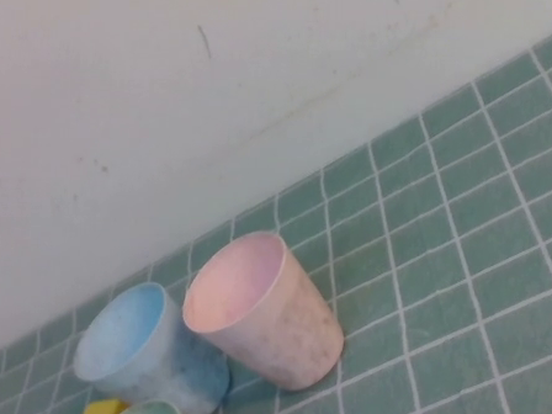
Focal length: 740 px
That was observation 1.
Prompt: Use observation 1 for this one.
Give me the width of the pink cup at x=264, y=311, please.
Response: About 6.5 centimetres

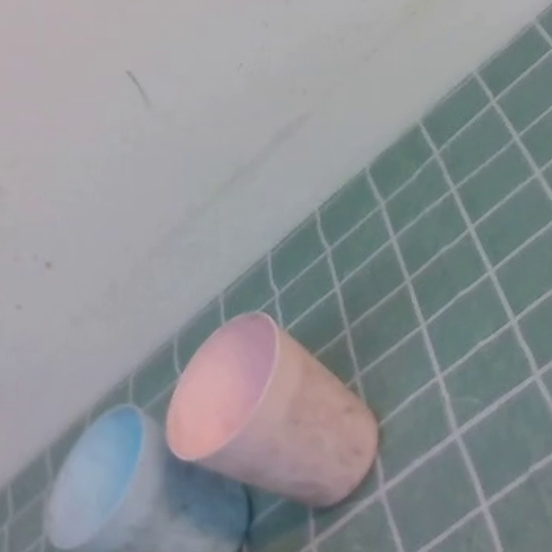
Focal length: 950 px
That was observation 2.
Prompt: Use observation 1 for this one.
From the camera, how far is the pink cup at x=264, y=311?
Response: About 41.0 centimetres

